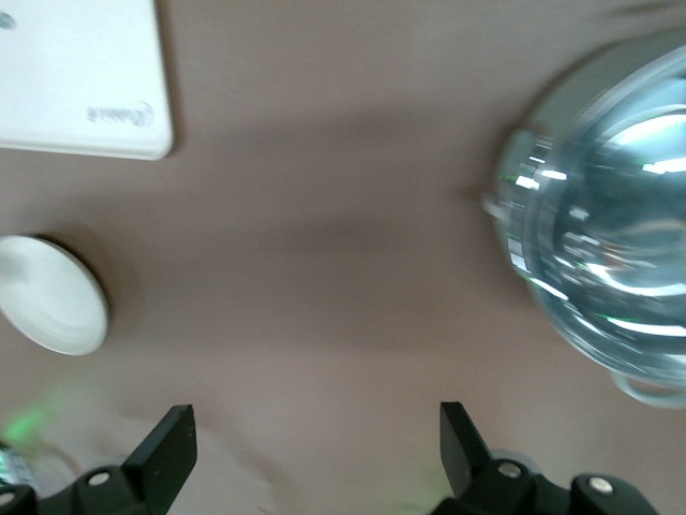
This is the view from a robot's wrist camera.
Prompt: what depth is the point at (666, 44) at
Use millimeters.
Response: 247 millimeters

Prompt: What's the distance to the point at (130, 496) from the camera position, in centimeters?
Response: 9.5 centimeters

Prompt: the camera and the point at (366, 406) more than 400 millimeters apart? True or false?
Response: true

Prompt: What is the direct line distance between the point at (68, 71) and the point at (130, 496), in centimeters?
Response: 53.3 centimeters

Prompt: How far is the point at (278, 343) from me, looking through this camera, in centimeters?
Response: 56.3 centimeters

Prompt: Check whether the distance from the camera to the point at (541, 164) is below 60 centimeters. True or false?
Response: true

